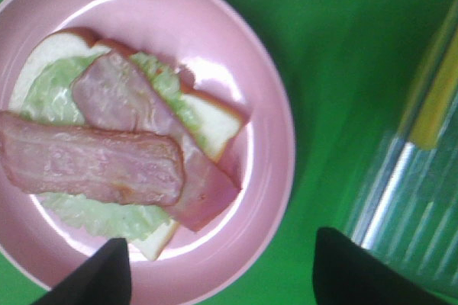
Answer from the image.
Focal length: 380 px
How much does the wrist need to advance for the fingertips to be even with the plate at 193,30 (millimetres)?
138 mm more.
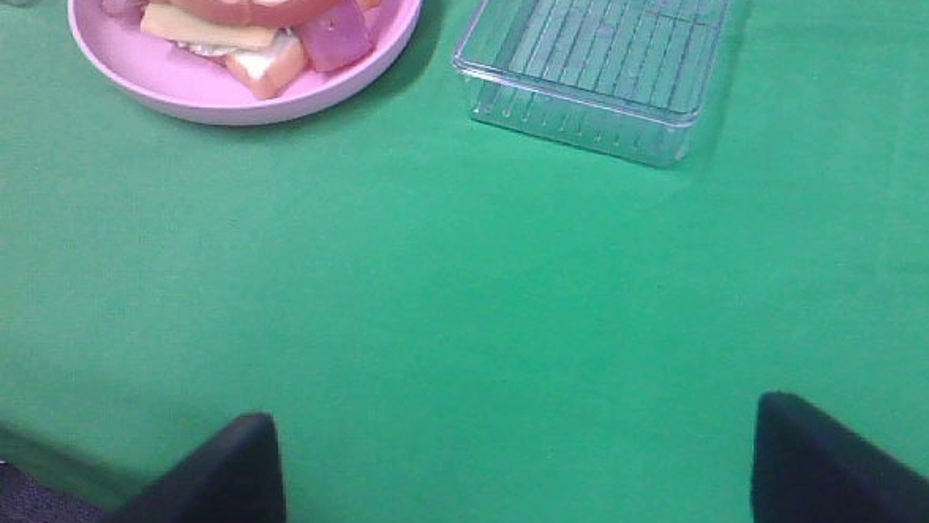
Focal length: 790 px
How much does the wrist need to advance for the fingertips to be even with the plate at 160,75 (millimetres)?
367 mm more.
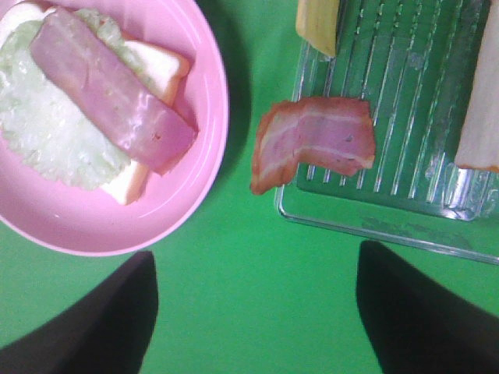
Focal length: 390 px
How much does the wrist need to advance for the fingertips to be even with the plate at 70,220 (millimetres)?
165 mm more.
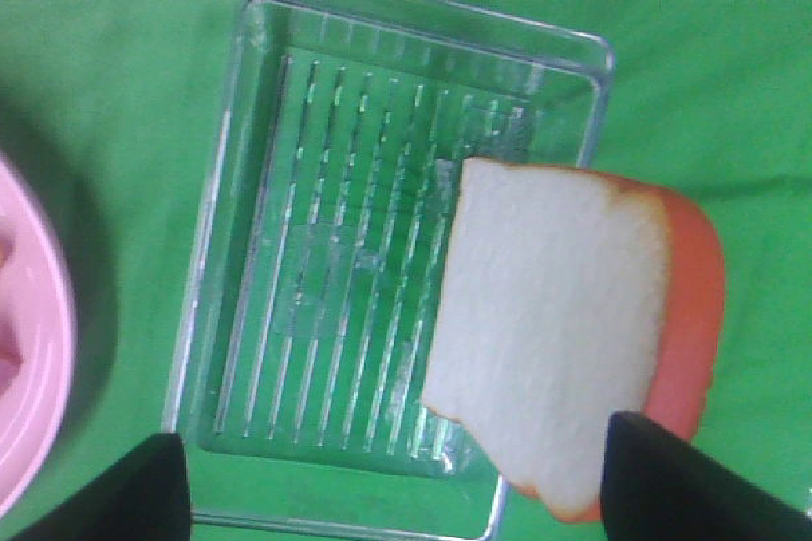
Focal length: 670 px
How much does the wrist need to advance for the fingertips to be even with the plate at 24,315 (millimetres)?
152 mm more.
